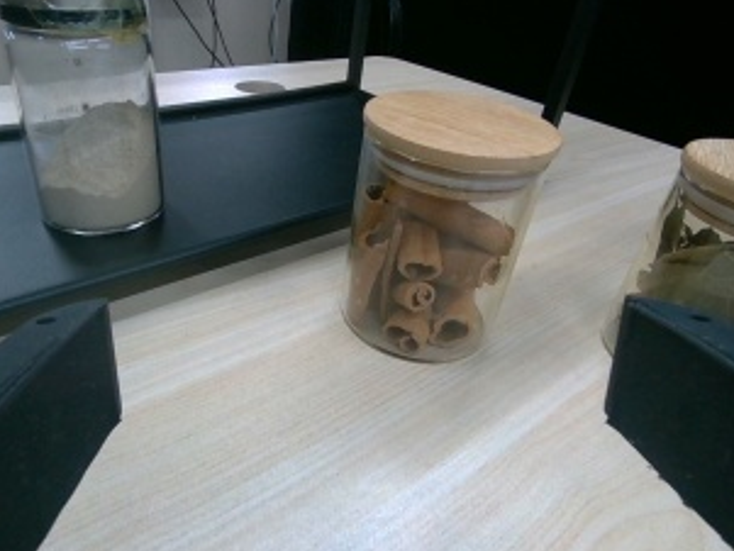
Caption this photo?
A gripper faces a glass jar of cinnamon sticks on a pale wood-grain table.
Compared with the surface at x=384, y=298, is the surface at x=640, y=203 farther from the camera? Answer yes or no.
yes
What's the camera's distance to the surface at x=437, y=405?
7.7 inches
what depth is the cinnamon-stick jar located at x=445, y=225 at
7.1 inches
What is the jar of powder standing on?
The jar of powder is standing on a flat black surface.
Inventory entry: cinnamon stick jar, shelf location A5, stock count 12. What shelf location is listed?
The listed shelf location is A5.
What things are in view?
In view are three glass containers holding rolled bark sticks, pale powder and dried leaves, plus a black shelf-like stand, a light table and two black gripper fingers.
